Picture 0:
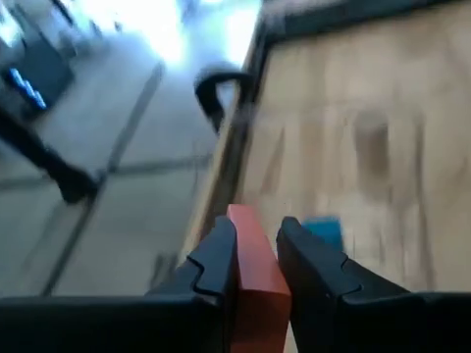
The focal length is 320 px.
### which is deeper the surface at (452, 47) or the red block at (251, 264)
the surface at (452, 47)

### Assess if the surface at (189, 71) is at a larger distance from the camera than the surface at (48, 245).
yes

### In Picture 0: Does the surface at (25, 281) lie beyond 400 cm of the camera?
no

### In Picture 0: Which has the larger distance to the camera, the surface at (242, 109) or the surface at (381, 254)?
the surface at (242, 109)

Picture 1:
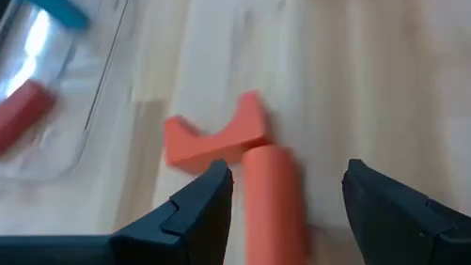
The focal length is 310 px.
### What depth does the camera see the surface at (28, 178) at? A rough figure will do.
25 cm

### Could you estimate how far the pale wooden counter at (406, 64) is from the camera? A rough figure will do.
17 cm

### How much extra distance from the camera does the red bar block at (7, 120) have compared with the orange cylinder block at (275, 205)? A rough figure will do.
11 cm

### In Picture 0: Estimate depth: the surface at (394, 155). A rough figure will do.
32 cm

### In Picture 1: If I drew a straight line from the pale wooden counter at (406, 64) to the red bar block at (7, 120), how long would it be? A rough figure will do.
30 cm

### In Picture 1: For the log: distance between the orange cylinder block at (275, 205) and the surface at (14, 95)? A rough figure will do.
24 cm

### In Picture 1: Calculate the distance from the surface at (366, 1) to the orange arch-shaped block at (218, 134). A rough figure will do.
14 cm

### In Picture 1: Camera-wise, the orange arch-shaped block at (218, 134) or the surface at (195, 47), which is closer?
the orange arch-shaped block at (218, 134)

